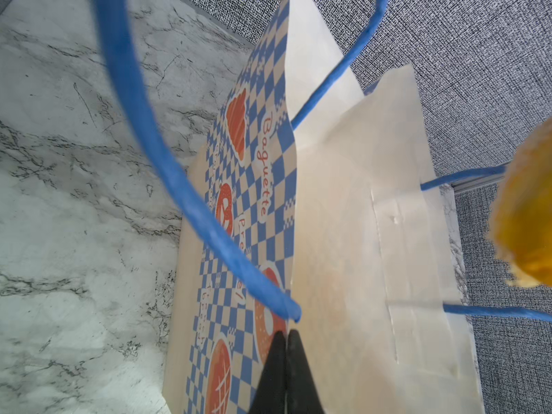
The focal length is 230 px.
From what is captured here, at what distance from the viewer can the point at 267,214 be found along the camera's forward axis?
0.10m

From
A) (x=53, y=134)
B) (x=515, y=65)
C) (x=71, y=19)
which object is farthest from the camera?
(x=515, y=65)

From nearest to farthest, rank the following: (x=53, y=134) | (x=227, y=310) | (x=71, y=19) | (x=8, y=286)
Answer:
(x=227, y=310) → (x=8, y=286) → (x=53, y=134) → (x=71, y=19)

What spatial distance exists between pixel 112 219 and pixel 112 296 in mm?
84

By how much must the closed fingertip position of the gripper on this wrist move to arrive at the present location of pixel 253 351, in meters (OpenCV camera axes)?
(-0.011, 0.006, 0.006)

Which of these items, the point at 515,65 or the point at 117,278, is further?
the point at 515,65

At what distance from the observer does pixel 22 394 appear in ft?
0.71

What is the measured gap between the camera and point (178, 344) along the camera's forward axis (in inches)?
8.96

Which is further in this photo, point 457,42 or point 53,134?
point 457,42

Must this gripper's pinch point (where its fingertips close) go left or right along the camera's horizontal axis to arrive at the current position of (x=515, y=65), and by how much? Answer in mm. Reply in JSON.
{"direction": "right", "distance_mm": 519}

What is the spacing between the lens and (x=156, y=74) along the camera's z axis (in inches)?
14.26

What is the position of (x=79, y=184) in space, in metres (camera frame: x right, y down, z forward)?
(-0.233, -0.025, 0.279)

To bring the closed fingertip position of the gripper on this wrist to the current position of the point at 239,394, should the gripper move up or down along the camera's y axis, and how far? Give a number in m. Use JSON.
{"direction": "down", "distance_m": 0.029}

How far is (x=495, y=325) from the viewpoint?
0.67 m

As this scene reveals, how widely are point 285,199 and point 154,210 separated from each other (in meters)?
0.28

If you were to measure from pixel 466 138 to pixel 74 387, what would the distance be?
3.193 ft

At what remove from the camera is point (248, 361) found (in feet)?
0.33

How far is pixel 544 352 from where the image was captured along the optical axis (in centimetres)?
57.4

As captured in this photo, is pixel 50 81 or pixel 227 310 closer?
pixel 227 310

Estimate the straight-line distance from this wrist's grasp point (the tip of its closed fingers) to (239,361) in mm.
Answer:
29

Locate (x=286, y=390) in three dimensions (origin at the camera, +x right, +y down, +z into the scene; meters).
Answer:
(0.003, 0.050, 0.066)

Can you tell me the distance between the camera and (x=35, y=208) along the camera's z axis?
0.834ft

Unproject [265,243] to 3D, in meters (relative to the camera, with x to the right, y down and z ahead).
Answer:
(-0.004, 0.015, 0.099)

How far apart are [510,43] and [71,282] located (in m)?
0.82

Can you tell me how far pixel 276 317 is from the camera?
86 mm

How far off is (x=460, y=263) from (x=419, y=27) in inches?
26.21

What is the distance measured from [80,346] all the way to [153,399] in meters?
0.10
